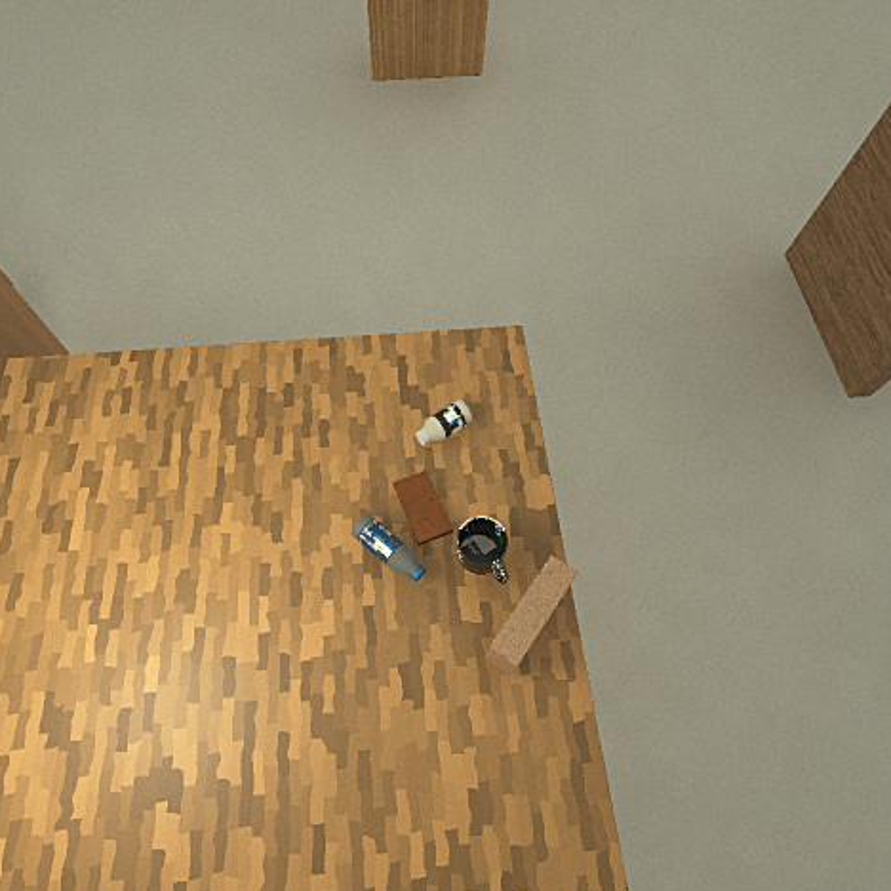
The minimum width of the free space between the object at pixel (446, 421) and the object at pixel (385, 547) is 17.7 centimeters.
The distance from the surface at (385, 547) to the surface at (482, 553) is 18.0 centimeters.
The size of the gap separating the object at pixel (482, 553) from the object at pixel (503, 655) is 3.6 centimeters.
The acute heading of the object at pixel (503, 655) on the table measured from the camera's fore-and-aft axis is 32 deg.
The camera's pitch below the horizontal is 63 deg.
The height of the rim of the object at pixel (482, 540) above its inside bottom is 7.5 centimeters.
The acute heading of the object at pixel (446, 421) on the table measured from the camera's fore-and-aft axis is 49 deg.
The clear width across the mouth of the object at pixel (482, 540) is 8.3 centimeters.
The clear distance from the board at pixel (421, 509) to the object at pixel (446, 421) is 5.1 centimeters.
